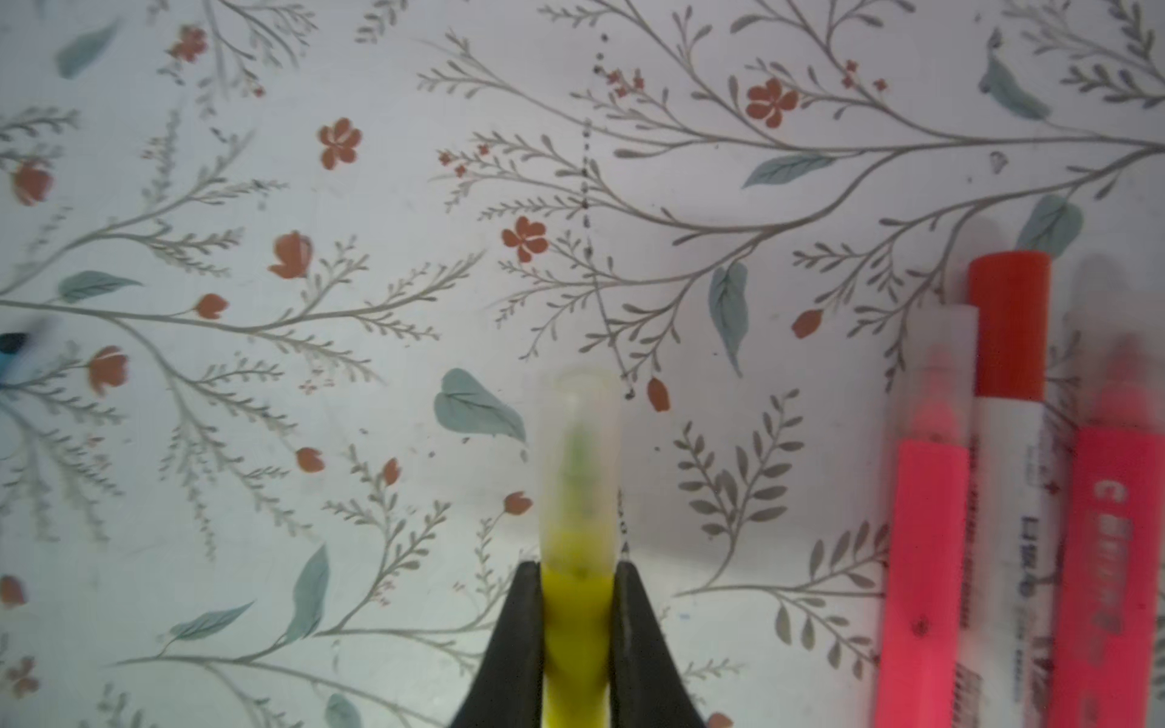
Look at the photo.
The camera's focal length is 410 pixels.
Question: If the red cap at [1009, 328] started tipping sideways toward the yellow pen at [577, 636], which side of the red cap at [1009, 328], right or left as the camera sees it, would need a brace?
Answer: Left.

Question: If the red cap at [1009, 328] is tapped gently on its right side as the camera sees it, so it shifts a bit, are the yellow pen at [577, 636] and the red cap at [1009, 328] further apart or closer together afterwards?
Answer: Closer together.

